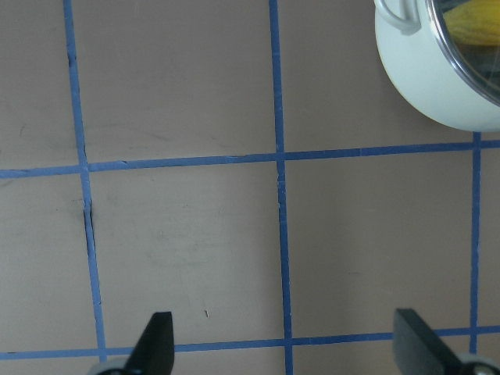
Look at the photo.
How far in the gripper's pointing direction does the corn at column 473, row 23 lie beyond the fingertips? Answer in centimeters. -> 19.8 cm
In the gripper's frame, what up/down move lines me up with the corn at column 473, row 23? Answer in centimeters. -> up 19.4 cm
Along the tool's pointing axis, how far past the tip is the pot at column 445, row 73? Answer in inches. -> 6.5 in
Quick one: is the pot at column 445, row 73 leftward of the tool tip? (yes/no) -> no
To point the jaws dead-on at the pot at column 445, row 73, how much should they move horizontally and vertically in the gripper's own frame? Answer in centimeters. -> right 15.5 cm, up 14.0 cm
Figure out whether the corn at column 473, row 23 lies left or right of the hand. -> right
